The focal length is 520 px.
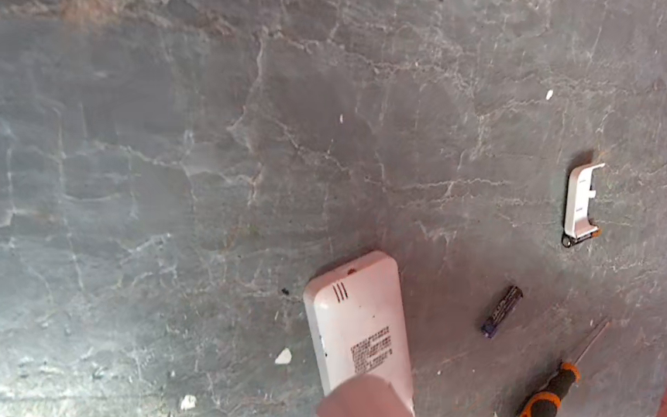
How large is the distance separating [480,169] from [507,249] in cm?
7.0

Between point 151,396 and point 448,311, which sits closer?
point 151,396

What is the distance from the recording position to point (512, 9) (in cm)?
31.6

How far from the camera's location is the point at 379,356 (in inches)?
11.95

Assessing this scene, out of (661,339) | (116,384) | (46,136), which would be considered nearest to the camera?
(46,136)

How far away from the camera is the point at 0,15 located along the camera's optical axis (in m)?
0.204

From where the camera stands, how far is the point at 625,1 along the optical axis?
37.5 cm

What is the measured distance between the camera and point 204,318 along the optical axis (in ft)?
0.866

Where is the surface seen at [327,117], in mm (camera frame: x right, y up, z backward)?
(0, 42, -271)

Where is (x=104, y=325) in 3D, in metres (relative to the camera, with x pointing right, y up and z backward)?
(-0.090, -0.046, -0.243)

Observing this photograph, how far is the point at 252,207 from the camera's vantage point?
26.3cm

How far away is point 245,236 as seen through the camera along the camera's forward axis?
0.265 metres

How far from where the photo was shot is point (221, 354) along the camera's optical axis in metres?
0.273

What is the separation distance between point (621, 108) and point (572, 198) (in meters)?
0.094

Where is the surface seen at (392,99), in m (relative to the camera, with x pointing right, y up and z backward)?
(0.034, 0.055, -0.287)

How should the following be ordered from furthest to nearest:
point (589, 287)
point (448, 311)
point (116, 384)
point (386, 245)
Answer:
point (589, 287) > point (448, 311) > point (386, 245) > point (116, 384)

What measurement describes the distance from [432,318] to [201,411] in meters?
0.149

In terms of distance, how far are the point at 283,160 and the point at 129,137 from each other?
64mm

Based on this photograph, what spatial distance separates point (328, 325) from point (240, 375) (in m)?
0.048

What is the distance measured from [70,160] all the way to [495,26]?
0.758ft

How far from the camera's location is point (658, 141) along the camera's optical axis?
1.491 feet

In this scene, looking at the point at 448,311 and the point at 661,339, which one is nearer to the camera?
the point at 448,311

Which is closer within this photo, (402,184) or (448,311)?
(402,184)
